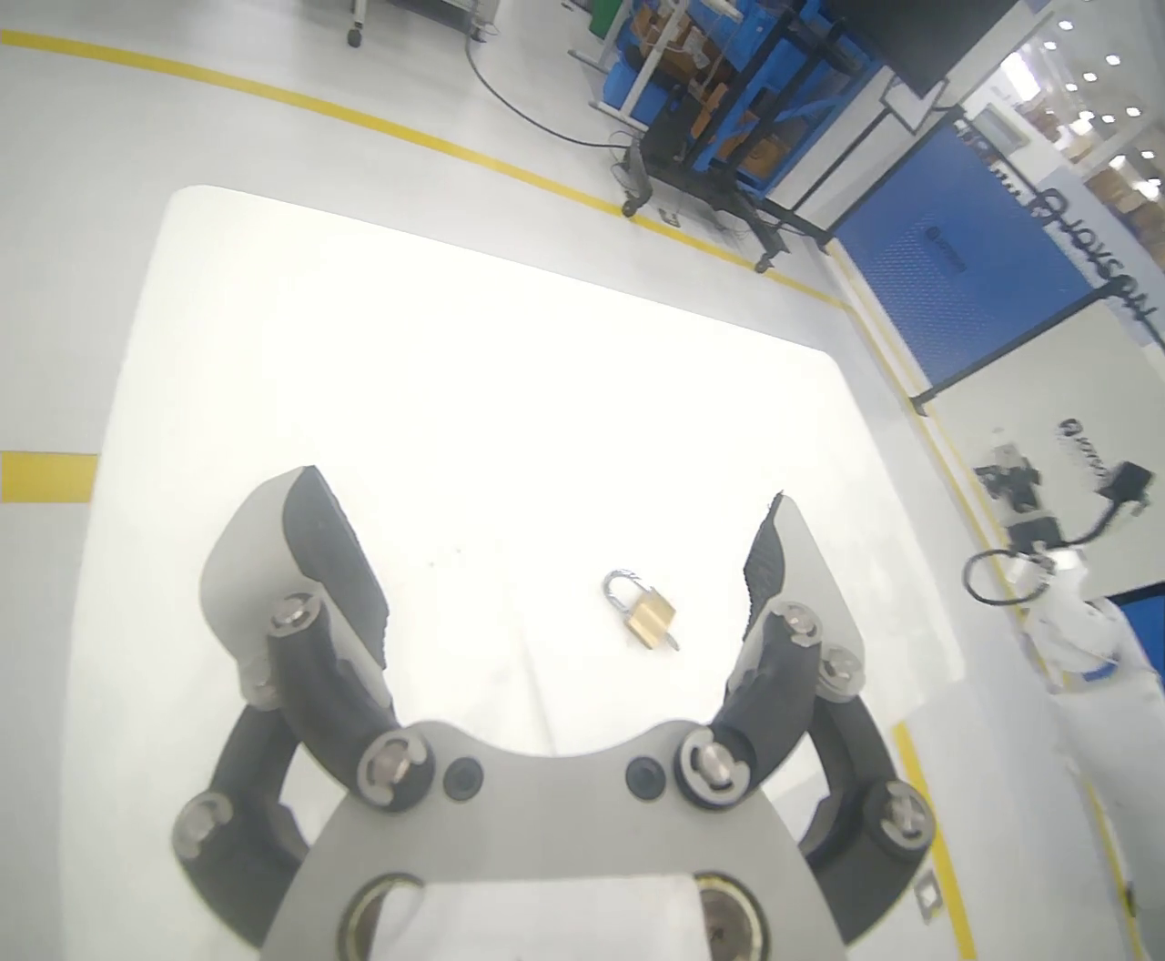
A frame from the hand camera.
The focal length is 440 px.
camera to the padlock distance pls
0.389 m.
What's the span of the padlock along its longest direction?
0.093 m.
